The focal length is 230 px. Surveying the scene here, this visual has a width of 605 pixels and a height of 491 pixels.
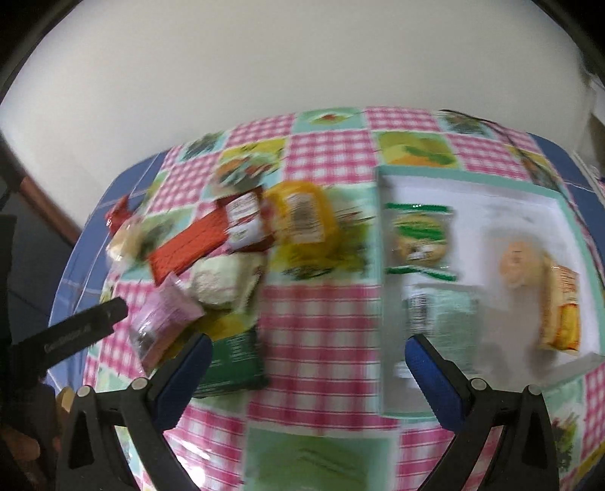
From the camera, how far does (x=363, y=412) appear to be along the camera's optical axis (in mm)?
145

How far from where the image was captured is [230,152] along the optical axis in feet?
1.10

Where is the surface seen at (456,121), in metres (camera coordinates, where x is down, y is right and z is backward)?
(-0.252, 0.262, -0.284)

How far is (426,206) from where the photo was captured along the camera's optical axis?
7.64 inches

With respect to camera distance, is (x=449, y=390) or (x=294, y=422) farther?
(x=294, y=422)

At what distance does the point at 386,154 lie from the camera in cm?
26.3

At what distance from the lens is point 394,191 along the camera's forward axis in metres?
0.23

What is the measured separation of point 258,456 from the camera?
0.443 ft

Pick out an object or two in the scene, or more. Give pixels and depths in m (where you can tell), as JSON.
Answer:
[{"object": "green packet", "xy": [235, 358], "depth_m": 0.159}, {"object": "black cable", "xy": [467, 115]}]

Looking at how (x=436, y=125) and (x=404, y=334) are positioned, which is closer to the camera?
(x=404, y=334)

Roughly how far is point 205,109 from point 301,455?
1.844 ft

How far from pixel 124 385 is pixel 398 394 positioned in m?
0.28

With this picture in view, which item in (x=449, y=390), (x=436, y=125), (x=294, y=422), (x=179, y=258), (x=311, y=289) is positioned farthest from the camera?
(x=436, y=125)

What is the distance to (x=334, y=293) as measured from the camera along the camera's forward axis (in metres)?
0.20

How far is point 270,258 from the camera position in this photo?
0.23m

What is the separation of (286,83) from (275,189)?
0.28 m

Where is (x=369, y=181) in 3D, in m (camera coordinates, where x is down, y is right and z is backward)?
(-0.097, 0.072, -0.248)

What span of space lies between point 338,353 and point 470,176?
0.23 metres
